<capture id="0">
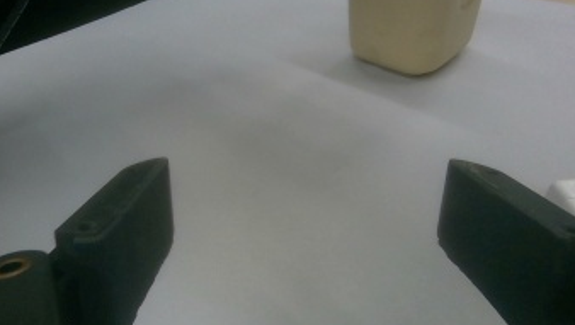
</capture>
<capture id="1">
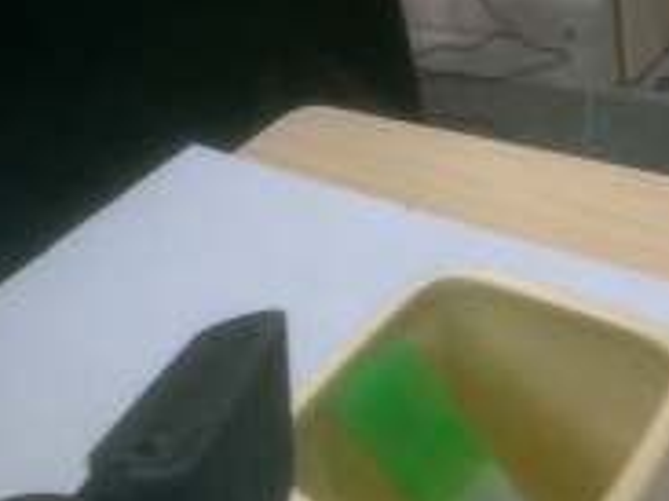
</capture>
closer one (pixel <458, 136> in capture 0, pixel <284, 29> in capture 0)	pixel <458, 136> in capture 0
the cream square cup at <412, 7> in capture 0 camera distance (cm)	26.0
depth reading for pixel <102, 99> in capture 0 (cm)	32.9
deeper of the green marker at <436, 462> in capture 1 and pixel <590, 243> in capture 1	pixel <590, 243> in capture 1
